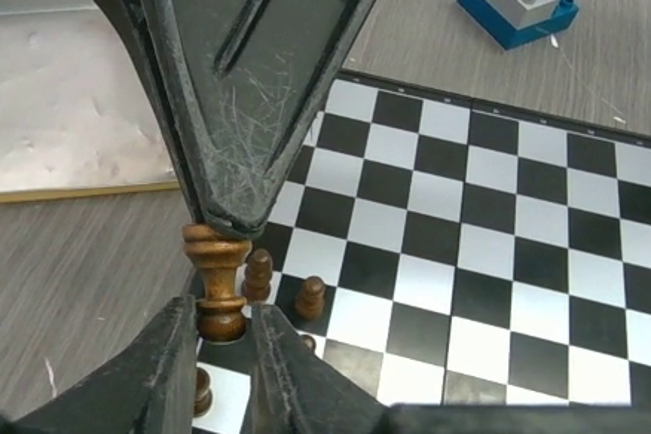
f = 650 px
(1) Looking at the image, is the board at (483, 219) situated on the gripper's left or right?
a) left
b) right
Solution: b)
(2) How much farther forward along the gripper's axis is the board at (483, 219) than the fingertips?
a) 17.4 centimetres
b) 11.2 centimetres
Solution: a)
